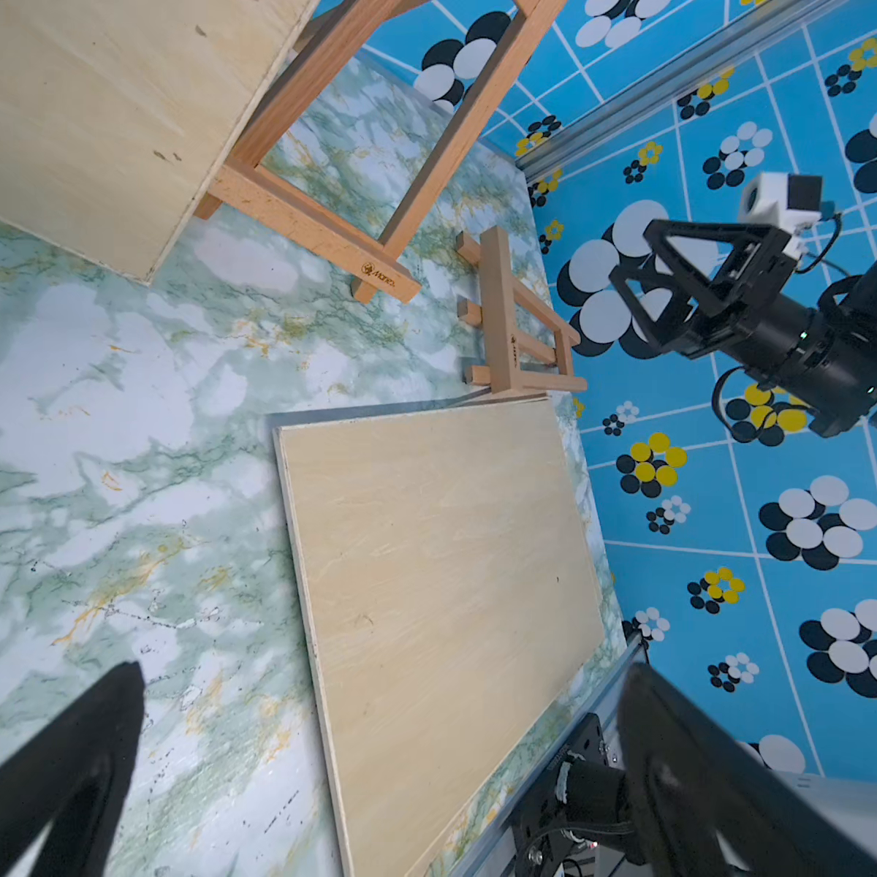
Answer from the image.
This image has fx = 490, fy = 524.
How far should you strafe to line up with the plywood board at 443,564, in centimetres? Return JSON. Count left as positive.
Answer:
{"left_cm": -6.8}
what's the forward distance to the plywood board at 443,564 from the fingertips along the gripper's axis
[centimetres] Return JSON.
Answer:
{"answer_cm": 28.8}
